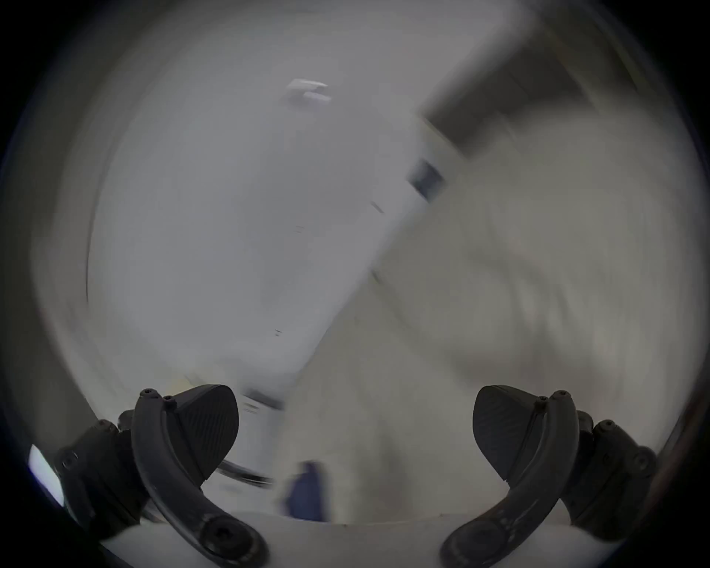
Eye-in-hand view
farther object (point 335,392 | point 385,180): point 385,180
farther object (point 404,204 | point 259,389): point 259,389
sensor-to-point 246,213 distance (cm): 104.2
